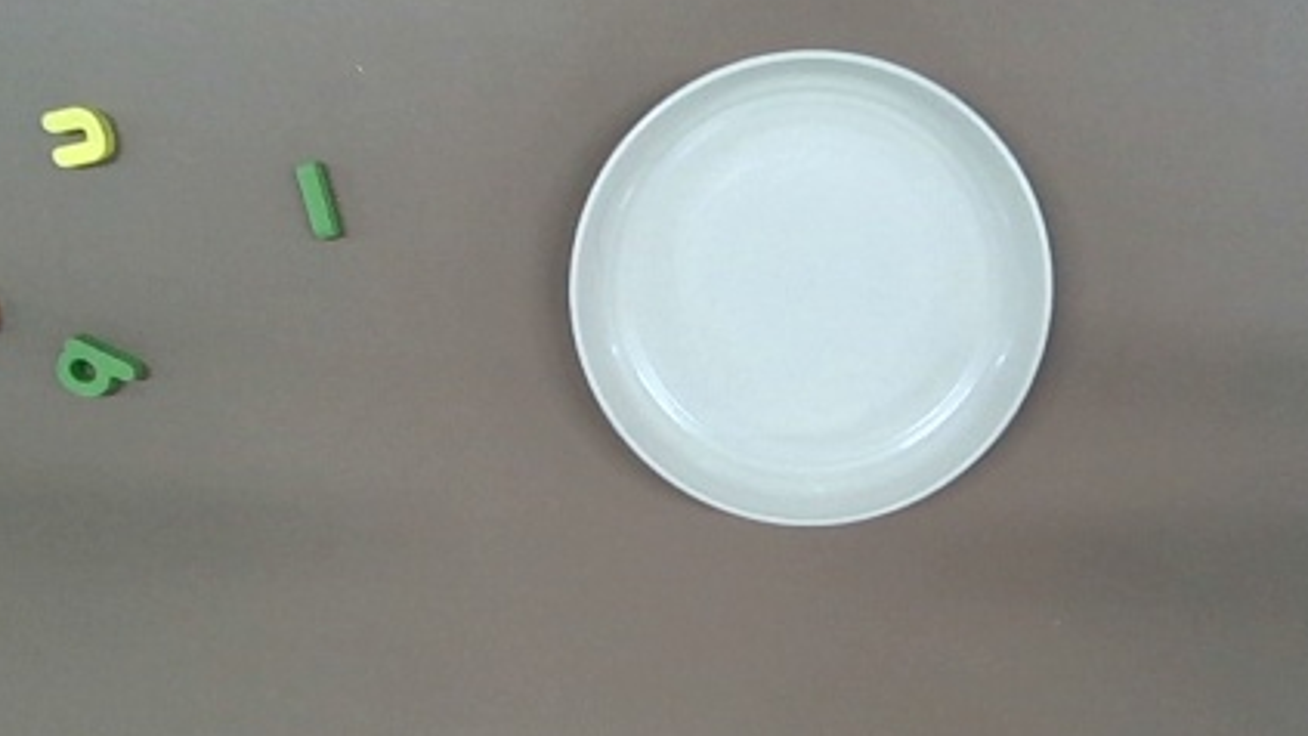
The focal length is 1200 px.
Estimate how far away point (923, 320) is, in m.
0.52
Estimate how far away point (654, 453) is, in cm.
51.6
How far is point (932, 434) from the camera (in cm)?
52.1
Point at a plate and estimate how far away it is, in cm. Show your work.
Position in the image: (811, 245)
Edge pixels: (570, 289), (1049, 289)
Apparent size = 1049 - 570 = 479 px
True size ≈ 19.8 cm
Distance = focal length * true size / apparent size = 1200 * 19.8 / 479 = 49.6 cm
